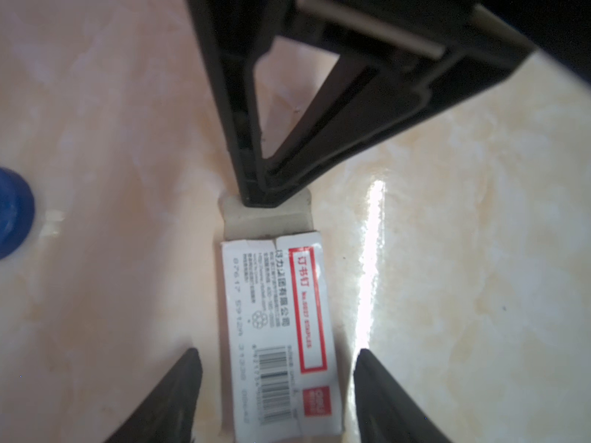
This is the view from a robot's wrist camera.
1. the depth at the surface at (440, 349) in mm? Answer in a sentence.
It's about 110mm away.
2. the depth at the surface at (384, 305) in mm? Answer in a sentence.
It's about 109mm away.
3. the depth at the surface at (98, 114) in mm? Answer in a sentence.
It's about 101mm away.
4. the depth at the surface at (204, 324) in mm? Answer in a sentence.
It's about 98mm away.
5. the depth at the surface at (478, 389) in mm? Answer in a sentence.
It's about 111mm away.
6. the depth at the surface at (372, 263) in mm? Answer in a sentence.
It's about 110mm away.
7. Quick check: how far is the surface at (98, 114) from the surface at (384, 305) in mm? Tell me briefly.
About 145mm, straight-line.
